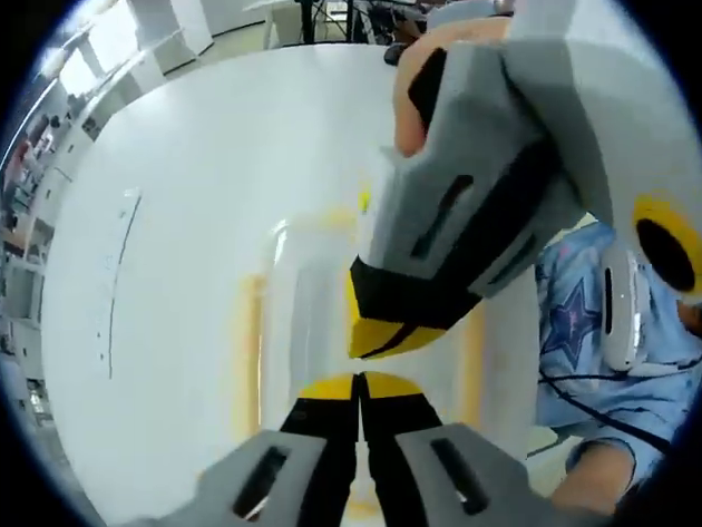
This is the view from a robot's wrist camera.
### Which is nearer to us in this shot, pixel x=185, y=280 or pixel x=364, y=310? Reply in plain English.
Pixel x=364, y=310, by the look of it.

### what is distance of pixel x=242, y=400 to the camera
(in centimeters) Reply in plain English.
Roughly 18.3 cm.

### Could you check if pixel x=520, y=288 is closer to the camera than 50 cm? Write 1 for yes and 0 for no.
1

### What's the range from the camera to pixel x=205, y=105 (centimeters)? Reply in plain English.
I'd say 31.4 cm.

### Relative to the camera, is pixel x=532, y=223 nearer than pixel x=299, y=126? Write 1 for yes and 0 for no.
1

